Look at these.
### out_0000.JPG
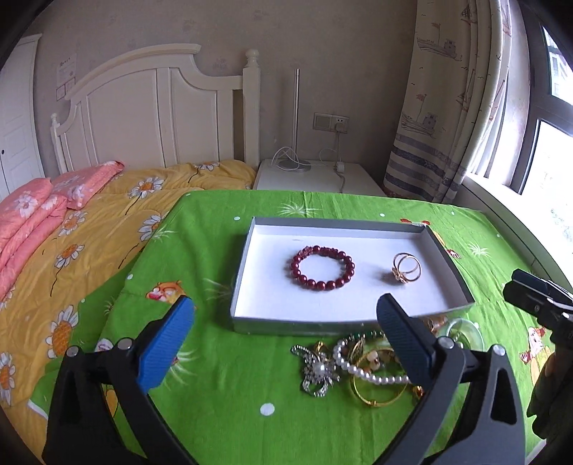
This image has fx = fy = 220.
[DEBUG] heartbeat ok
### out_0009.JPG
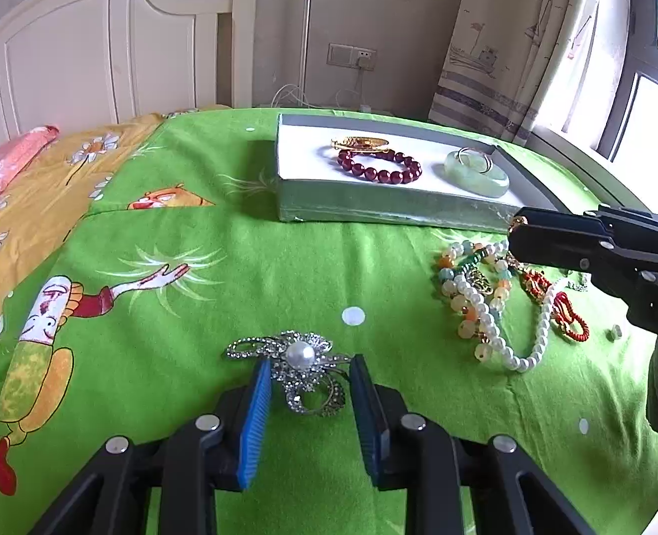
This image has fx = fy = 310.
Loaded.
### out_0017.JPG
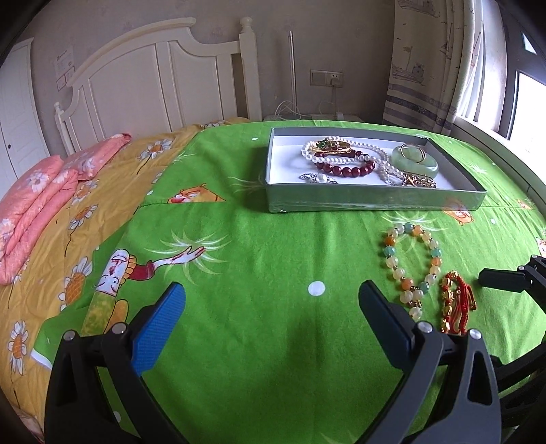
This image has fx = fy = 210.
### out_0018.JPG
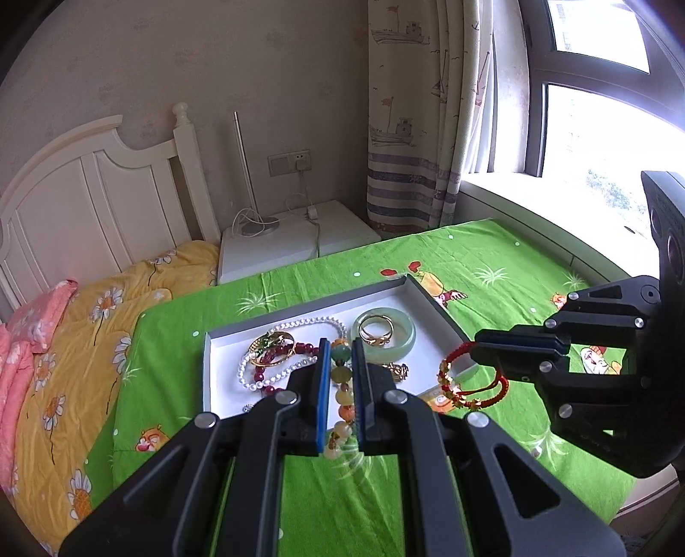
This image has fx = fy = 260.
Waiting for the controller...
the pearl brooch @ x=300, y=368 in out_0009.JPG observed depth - 5 inches
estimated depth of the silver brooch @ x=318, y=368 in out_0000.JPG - 7 inches
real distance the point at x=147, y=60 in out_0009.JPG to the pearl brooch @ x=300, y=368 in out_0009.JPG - 46 inches
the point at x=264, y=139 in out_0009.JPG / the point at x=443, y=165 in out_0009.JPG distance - 8 inches
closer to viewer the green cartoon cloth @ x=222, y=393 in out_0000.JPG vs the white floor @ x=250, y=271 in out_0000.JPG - the green cartoon cloth
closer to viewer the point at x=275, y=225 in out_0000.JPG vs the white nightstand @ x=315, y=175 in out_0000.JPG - the point at x=275, y=225 in out_0000.JPG
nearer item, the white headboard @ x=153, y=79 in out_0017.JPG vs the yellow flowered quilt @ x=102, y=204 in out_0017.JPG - the yellow flowered quilt
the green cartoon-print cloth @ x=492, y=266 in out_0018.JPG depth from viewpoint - 16 inches
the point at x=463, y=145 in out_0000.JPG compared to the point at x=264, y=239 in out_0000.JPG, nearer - the point at x=264, y=239 in out_0000.JPG
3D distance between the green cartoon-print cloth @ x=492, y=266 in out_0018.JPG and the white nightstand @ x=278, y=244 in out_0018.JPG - 25 inches
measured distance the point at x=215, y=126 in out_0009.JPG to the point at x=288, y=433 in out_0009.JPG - 15 inches
